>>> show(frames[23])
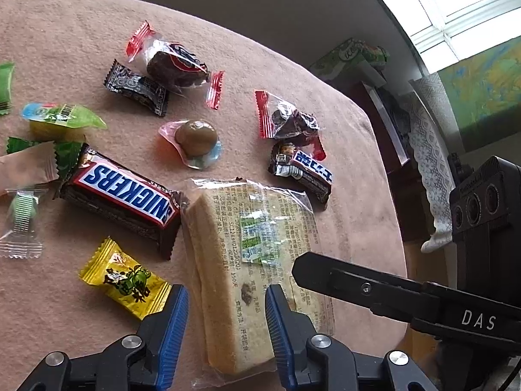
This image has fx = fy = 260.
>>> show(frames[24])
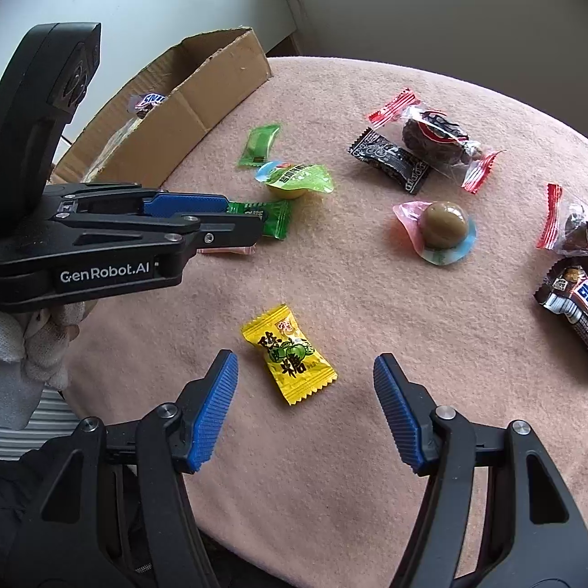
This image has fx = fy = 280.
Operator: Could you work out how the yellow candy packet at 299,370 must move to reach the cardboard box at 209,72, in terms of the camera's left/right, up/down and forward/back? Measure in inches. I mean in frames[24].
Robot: 3.0 inches to the left / 8.7 inches up / 1.6 inches forward
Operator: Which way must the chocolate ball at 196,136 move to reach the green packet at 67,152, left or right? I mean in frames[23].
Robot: left
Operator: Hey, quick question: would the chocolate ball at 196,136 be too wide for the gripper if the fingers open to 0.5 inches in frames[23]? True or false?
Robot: true
